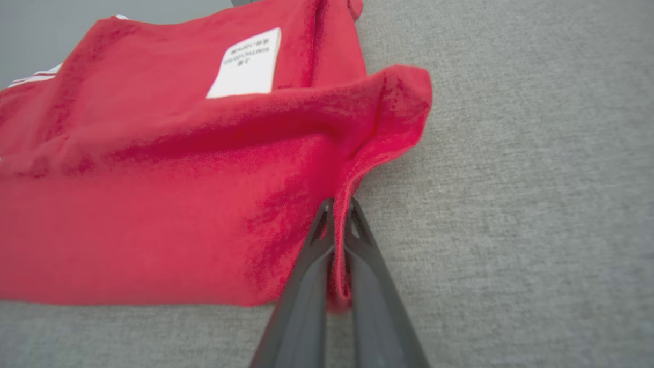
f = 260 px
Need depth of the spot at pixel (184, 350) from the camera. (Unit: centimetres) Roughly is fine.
9 centimetres

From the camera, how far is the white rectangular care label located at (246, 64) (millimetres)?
101 millimetres

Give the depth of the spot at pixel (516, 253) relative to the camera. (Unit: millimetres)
85 millimetres

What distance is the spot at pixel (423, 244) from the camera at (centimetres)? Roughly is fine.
9 centimetres

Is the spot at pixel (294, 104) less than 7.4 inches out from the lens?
yes

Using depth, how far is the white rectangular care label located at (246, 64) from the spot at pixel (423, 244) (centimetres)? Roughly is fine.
9 centimetres

